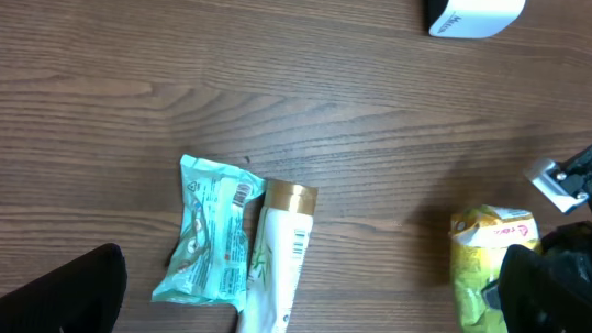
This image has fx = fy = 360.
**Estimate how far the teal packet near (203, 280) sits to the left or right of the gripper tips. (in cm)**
8.8 centimetres to the left.

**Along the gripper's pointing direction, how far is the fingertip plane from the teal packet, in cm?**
14.8 centimetres.

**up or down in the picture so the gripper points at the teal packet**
Down.

